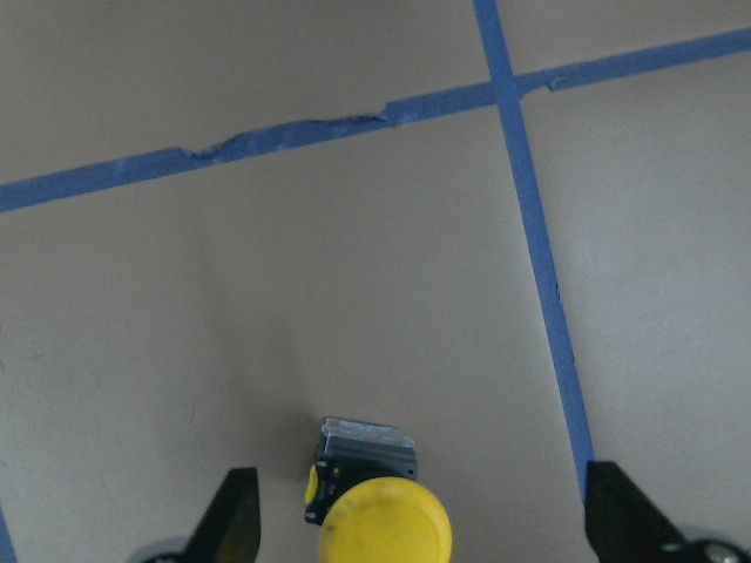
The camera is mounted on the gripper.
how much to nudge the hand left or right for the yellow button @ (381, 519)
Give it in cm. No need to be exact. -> left 1
